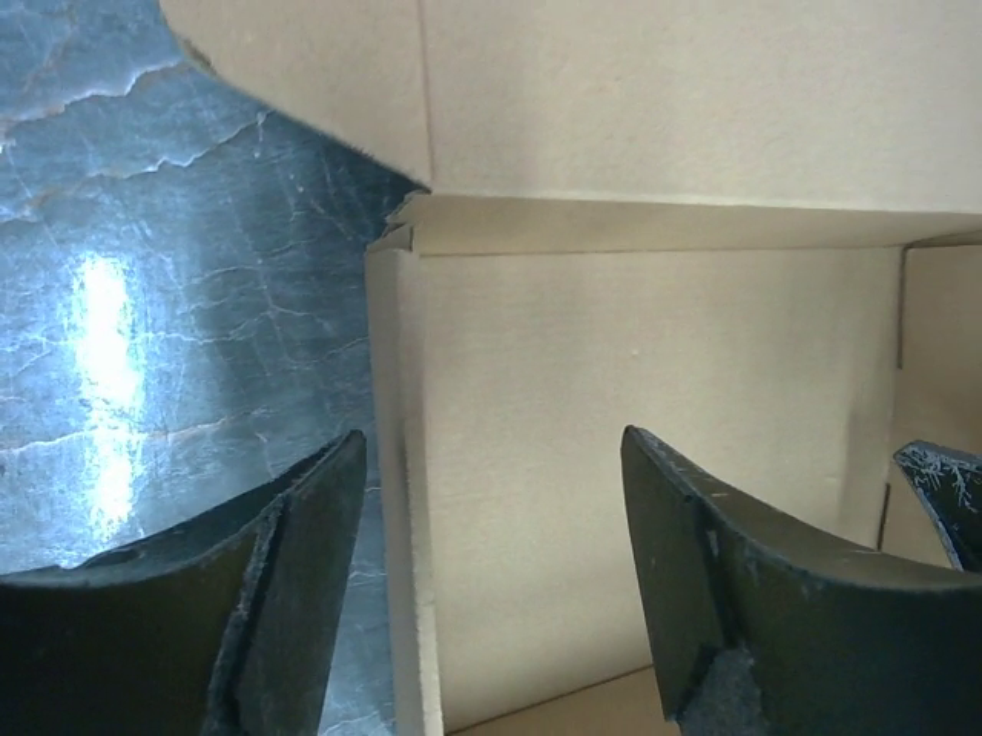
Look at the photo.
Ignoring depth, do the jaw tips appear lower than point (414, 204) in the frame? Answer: yes
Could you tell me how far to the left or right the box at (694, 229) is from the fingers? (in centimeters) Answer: 6.5 centimeters to the right
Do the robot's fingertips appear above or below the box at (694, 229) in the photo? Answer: below
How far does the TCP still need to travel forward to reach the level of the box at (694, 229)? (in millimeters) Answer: 79 millimeters
